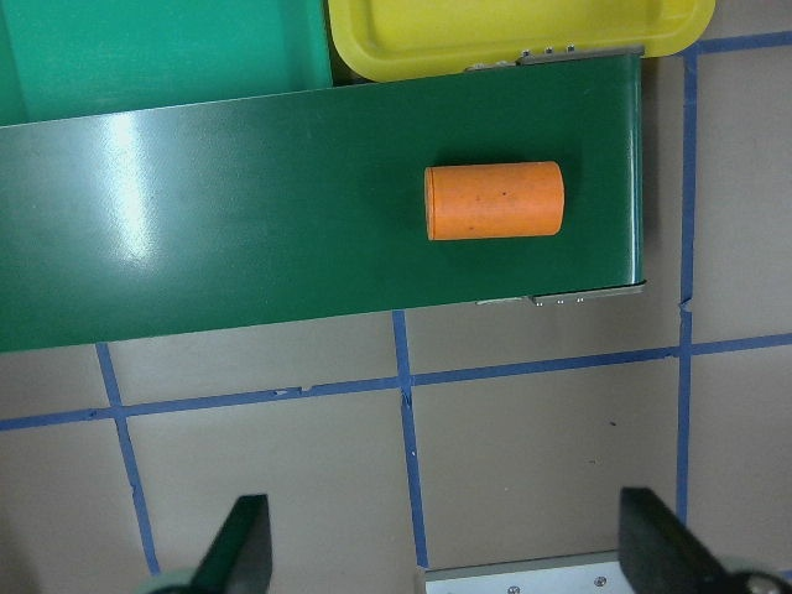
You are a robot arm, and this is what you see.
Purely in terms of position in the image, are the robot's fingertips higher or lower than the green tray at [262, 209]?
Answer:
lower
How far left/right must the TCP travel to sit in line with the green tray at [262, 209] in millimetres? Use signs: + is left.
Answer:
+102
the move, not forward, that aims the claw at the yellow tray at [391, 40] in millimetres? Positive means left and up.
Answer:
+18, +215
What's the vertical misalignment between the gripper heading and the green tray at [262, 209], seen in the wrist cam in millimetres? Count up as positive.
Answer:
+90
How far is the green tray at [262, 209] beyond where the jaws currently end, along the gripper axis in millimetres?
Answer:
231
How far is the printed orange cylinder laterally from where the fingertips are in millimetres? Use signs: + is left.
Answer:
-51
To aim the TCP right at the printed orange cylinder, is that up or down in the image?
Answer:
up
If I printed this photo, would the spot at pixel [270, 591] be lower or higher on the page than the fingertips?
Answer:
lower
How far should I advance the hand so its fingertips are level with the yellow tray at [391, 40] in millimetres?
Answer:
286
